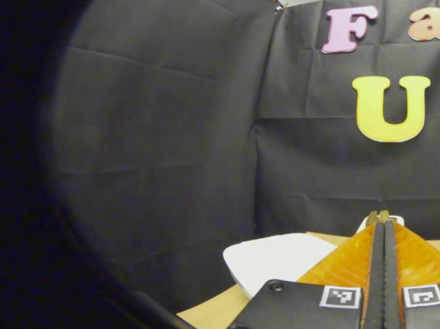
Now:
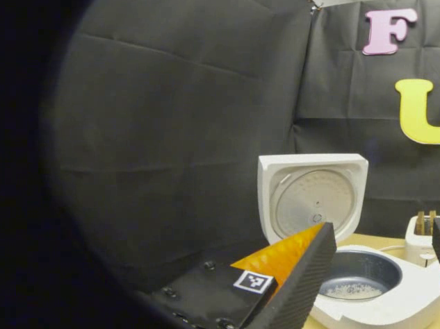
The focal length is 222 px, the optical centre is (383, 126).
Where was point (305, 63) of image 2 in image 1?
[267, 63]
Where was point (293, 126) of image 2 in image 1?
[254, 127]
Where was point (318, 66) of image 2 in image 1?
[278, 66]
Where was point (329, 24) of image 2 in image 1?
[291, 24]
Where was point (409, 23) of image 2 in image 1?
[369, 21]
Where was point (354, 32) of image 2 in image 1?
[315, 31]
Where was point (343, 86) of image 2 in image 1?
[301, 85]
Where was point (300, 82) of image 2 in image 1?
[262, 82]
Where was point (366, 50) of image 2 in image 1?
[325, 48]
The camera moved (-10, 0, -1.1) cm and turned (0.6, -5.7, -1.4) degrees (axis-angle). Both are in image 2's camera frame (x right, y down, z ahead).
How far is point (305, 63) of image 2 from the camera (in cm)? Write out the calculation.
Same point in image 1: (267, 63)
Lens distortion: too large to triangulate
Depth ≈ 124.4 cm
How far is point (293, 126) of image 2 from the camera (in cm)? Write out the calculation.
Same point in image 1: (254, 127)
Lens distortion: too large to triangulate
Depth ≈ 117.5 cm
